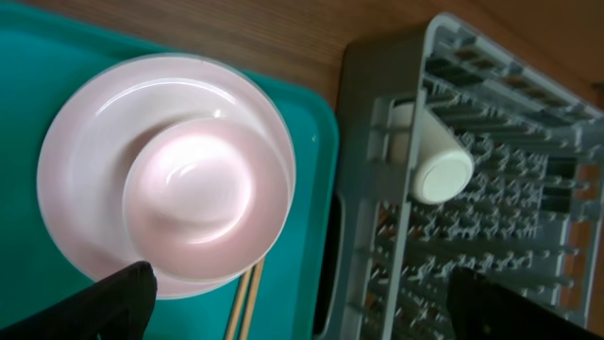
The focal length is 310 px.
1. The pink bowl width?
around 11.8 centimetres
